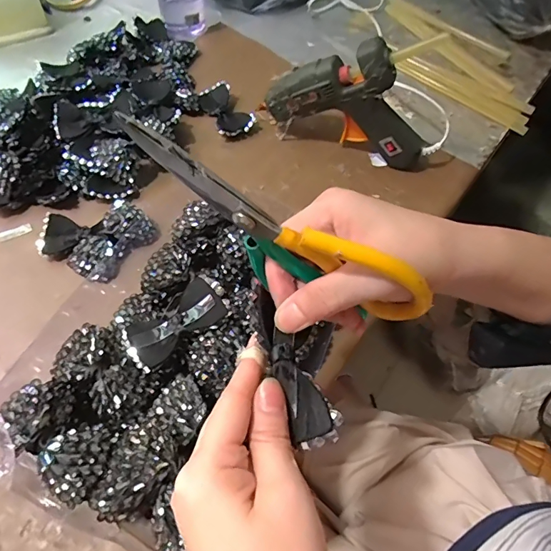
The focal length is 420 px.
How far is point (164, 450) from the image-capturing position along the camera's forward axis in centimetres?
29.0

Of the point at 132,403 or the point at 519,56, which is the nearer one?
the point at 132,403

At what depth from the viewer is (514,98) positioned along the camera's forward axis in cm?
63.5

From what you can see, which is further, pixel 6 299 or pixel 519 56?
pixel 519 56

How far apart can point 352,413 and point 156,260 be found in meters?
0.32

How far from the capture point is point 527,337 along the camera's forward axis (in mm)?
305

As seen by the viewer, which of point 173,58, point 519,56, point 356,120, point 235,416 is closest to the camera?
point 235,416

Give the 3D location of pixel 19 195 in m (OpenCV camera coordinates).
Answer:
(-0.284, -0.088, 0.462)

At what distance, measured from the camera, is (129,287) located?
422 millimetres

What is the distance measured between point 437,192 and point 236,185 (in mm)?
249

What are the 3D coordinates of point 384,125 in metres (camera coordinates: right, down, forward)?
(0.129, -0.179, 0.495)

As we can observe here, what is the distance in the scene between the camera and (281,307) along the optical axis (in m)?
0.23

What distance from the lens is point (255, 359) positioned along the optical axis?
0.23 m

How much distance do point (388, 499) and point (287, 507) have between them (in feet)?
1.14

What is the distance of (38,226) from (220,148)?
233 mm

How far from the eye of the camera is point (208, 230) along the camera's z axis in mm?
411

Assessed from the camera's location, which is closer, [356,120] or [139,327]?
[139,327]

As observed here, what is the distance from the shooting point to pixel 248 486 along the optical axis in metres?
0.18

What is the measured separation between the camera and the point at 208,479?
0.582ft

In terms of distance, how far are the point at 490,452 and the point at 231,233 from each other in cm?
40.1

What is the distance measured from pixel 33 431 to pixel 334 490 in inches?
14.42

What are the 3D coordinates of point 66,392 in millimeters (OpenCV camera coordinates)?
(-166, 93, 329)

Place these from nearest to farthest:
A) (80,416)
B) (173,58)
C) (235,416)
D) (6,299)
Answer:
1. (235,416)
2. (80,416)
3. (6,299)
4. (173,58)
